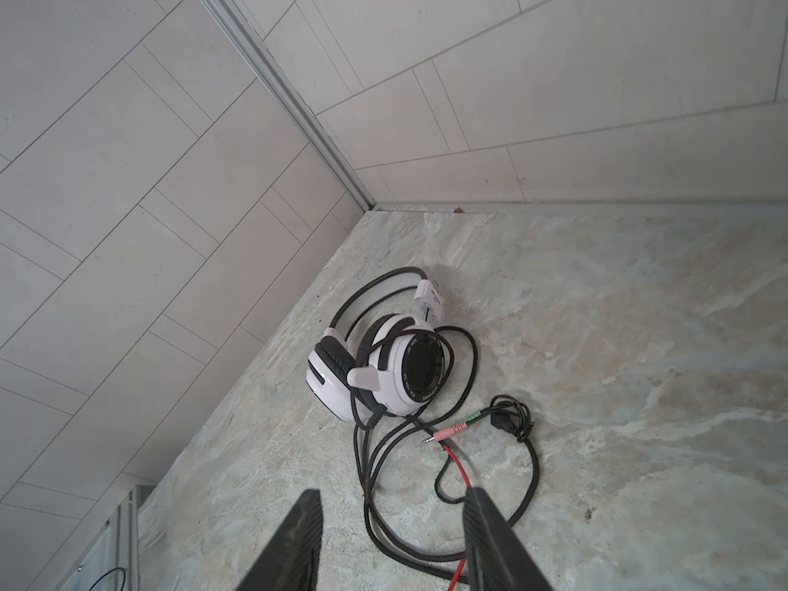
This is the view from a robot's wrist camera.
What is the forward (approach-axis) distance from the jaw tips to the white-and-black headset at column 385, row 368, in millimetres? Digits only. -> 199
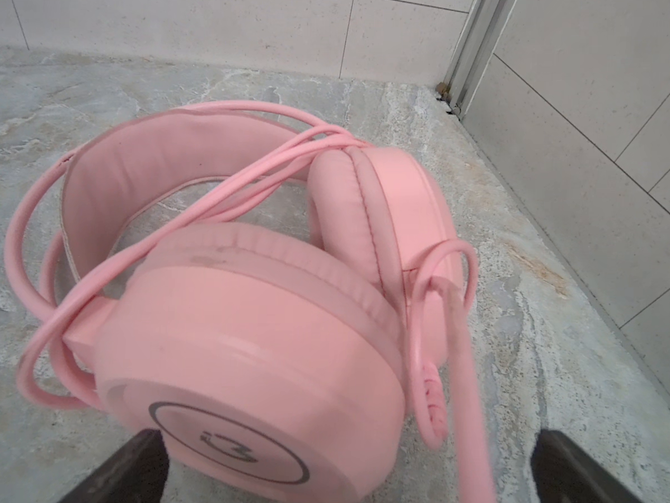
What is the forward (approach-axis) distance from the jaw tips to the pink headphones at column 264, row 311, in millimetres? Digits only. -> 15
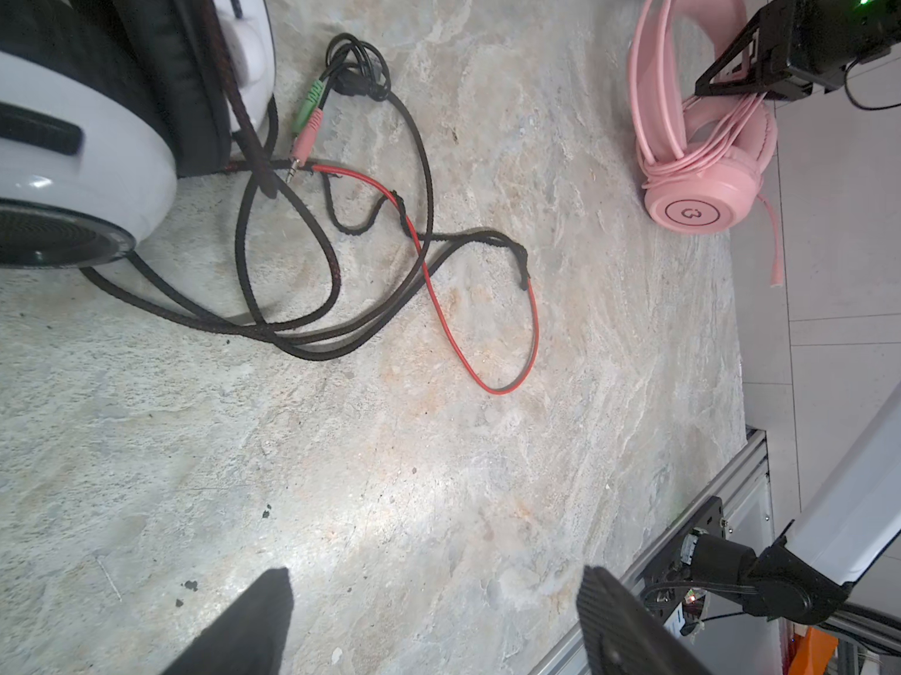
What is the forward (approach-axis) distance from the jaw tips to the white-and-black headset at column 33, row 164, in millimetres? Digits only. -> 58
